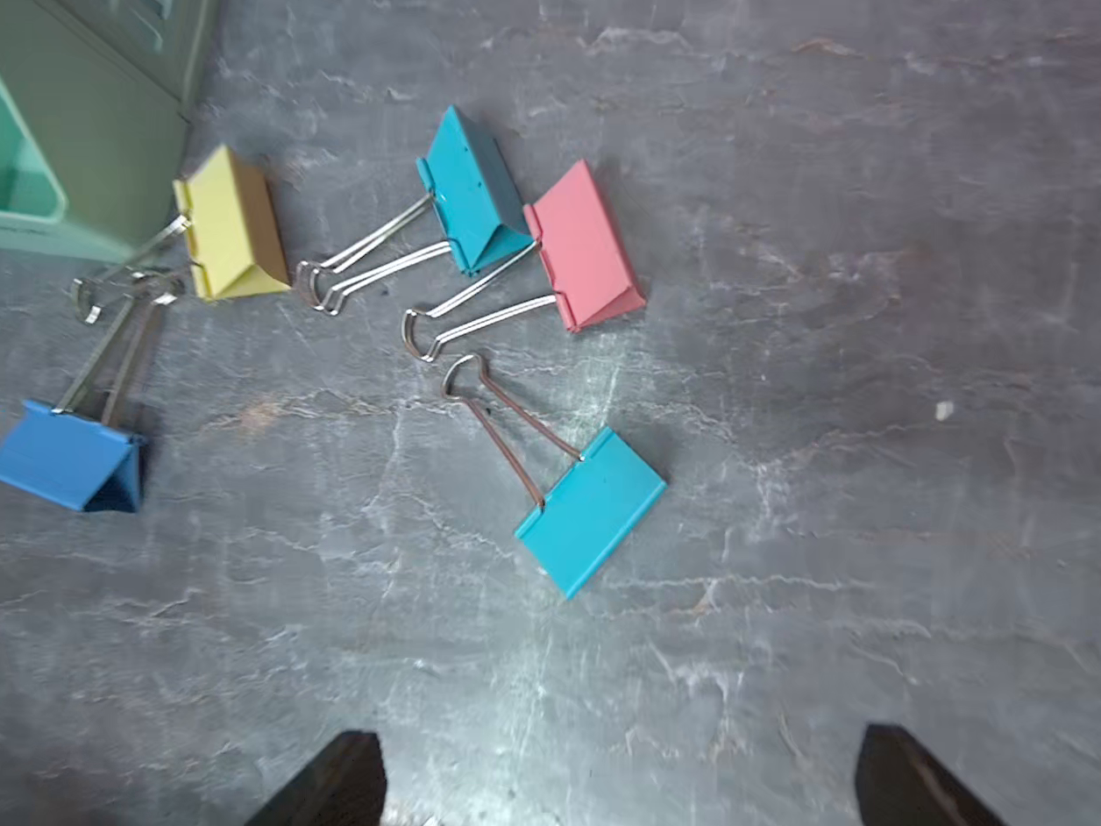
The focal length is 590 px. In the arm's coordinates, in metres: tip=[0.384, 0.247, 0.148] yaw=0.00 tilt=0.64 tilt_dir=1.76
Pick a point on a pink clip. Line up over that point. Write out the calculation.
Pink clip: pixel (586, 247)
Going straight down, the gripper lands at: (662, 637)
Offset right in the image ≈ -0.027 m
Offset up in the image ≈ 0.137 m
Image right, in the arm's axes = (cos(yaw), sin(yaw)) = (cos(0.00), sin(0.00)) = (1.000, 0.000)
Image up, in the arm's axes = (-sin(yaw), cos(yaw)) = (0.000, 1.000)
Move = offset right × image right + offset up × image up = -0.027 × (1.000, 0.000) + 0.137 × (0.000, 1.000) = (-0.027, 0.137) m
New position = tip + move = (0.384, 0.247) + (-0.027, 0.137) = (0.357, 0.384) m
Length of the move = √((-0.027)² + 0.137²) = 0.140 m
Lined up before the move (within 0.02 m)? 0.140 ≥ 0.02, so no
